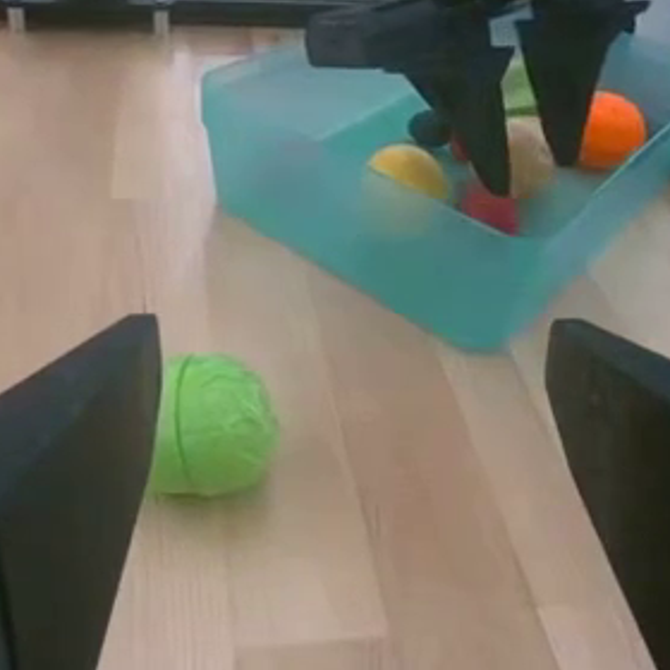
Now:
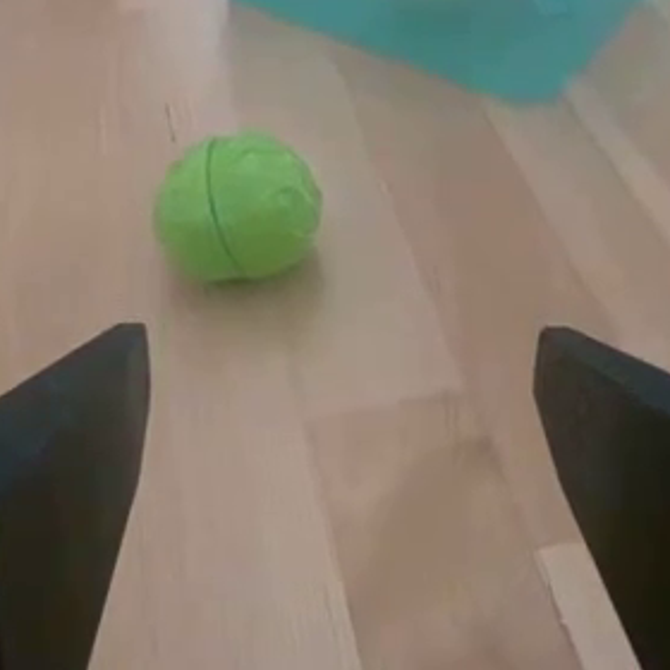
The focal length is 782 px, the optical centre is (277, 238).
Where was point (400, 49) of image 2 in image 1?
[367, 282]
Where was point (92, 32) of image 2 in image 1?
[86, 214]
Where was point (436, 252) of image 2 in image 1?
[377, 489]
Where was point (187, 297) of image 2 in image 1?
hidden
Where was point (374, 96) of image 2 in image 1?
[338, 323]
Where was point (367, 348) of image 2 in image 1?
[301, 580]
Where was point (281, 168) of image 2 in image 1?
[246, 394]
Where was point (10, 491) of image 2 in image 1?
on the gripper
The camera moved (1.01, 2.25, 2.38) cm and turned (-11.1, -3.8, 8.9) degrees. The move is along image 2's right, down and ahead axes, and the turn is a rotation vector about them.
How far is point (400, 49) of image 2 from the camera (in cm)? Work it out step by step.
In image 1: (367, 282)
Lens distortion: small
Corrected for the turn = (367, 282) rotated by (11.1, 3.8, -8.9) degrees = (415, 111)
Disparity in y = 111 - 49 = 62 px
Pixels from centre = 111 - 238 = -127 px
Depth = (focal length · move down - pixels from centre · move ahead) / disparity = (782 · 2.25 - (-127) · 2.38) / 62 = (1759.5 - (-302.26)) / 62 = 2061.76 / 62 = 33.3 cm
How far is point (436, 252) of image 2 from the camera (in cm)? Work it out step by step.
In image 1: (377, 489)
Lens distortion: small
Corrected for the turn = (377, 489) rotated by (11.1, 3.8, -8.9) degrees = (450, 311)
Disparity in y = 311 - 252 = 59 px
Pixels from centre = 311 - 238 = 73 px
Depth = (focal length · move down - pixels from centre · move ahead) / disparity = (782 · 2.25 - 73 · 2.38) / 59 = (1759.5 - 173.74) / 59 = 1585.76 / 59 = 26.9 cm
